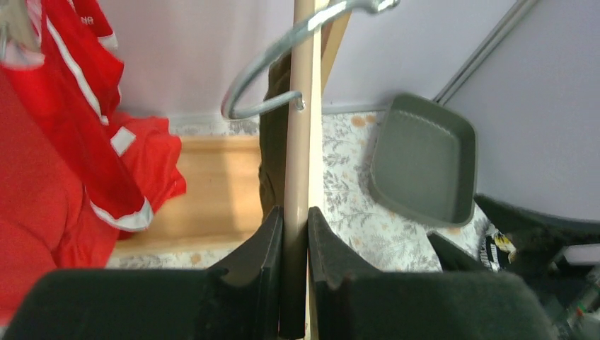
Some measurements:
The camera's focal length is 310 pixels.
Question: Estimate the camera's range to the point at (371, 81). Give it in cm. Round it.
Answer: 81 cm

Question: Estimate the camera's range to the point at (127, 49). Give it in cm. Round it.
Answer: 54 cm

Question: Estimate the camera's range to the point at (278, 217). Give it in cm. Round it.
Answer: 12 cm

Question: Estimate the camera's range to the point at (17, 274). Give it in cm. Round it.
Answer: 39 cm

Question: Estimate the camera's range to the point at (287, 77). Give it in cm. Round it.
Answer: 16 cm

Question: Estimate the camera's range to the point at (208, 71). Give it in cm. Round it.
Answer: 64 cm

